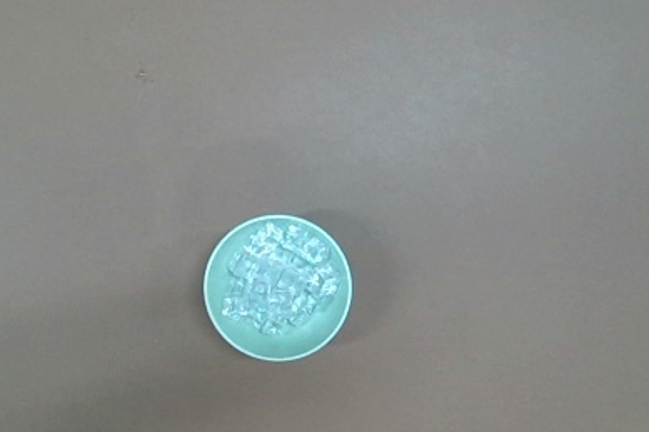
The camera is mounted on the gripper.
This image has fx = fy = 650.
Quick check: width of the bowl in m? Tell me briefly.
The bowl is roughly 0.135 metres across.

